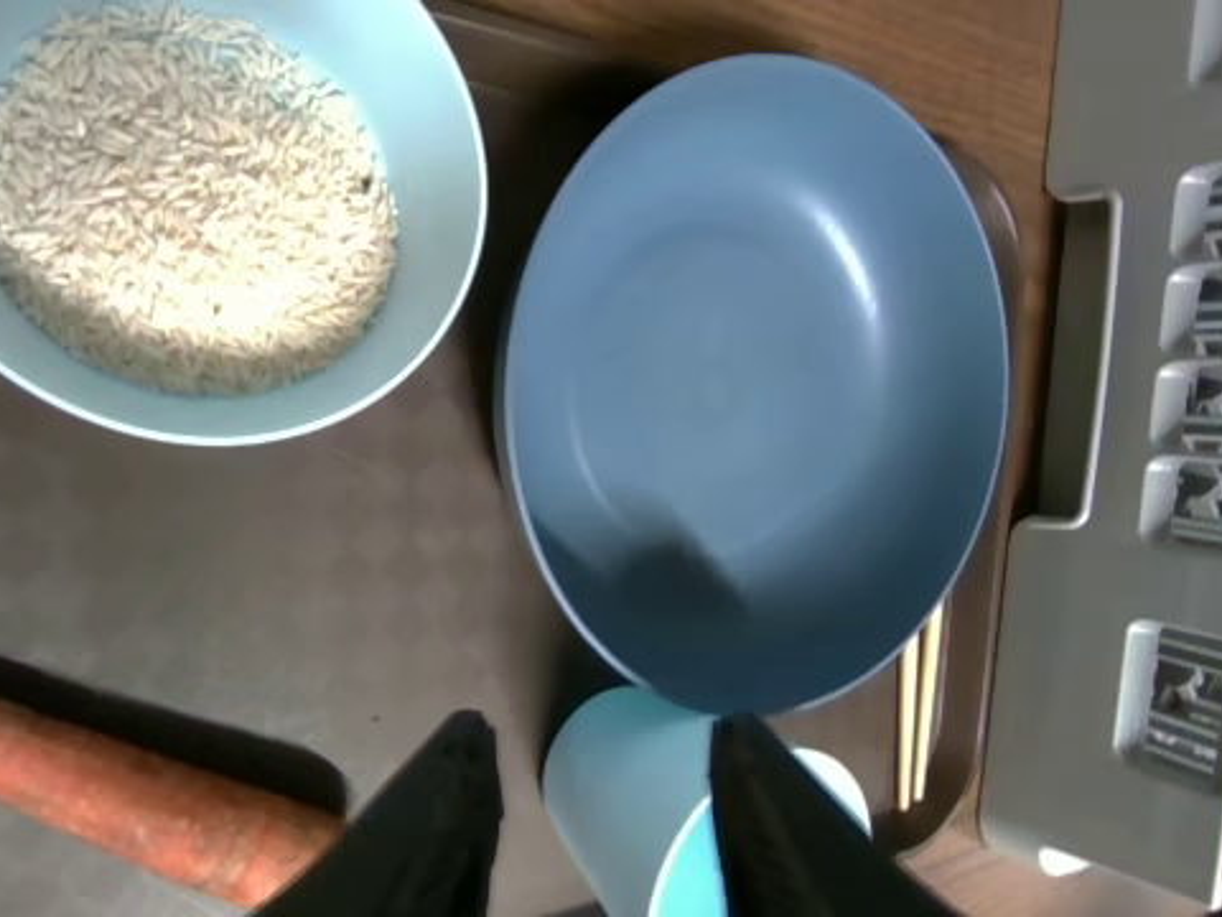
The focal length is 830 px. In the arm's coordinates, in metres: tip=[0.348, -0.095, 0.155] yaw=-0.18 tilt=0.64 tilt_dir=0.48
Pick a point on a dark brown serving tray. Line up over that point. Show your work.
Dark brown serving tray: pixel (288, 594)
Where the gripper would land: (303, 537)
Offset right in the image ≈ -0.004 m
Offset up in the image ≈ -0.016 m
Image right, in the arm's axes = (cos(yaw), sin(yaw)) = (cos(-0.18), sin(-0.18)) = (0.984, -0.179)
Image up, in the arm's axes = (-sin(yaw), cos(yaw)) = (0.179, 0.984)
Move = offset right * image right + offset up * image up = -0.004 * (0.984, -0.179) + (-0.016) * (0.179, 0.984) = (-0.007, -0.015) m
Goal = tip + move = (0.348, -0.095) + (-0.007, -0.015) = (0.341, -0.110) m
Distance to move = sqrt((-0.007)^2 + (-0.015)^2) = 0.017 m
Lined up already (within 0.02 m)? 0.017 < 0.02, so yes
